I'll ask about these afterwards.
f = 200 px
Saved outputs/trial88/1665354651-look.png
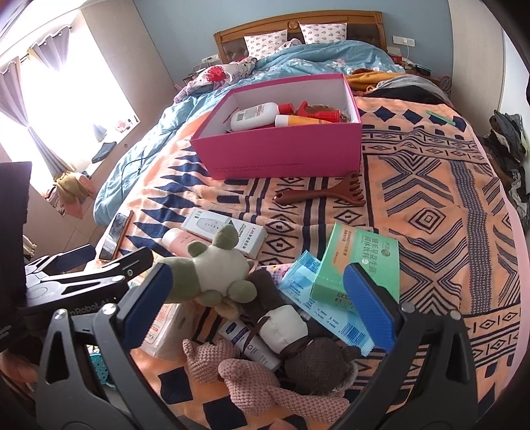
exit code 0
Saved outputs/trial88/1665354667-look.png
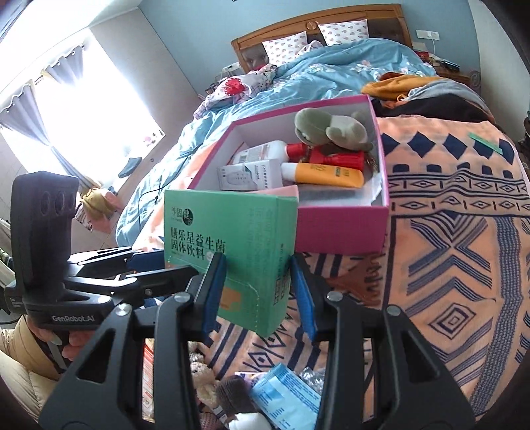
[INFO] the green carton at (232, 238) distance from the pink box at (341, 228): 13.3 cm.
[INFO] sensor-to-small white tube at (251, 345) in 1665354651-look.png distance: 19.8 cm.
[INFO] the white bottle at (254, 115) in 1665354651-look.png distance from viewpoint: 42.6 cm.
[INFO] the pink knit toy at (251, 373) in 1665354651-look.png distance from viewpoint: 14.8 cm.
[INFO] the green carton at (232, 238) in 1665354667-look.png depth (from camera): 11.9 cm.
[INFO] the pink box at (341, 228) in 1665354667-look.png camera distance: 20.1 cm.
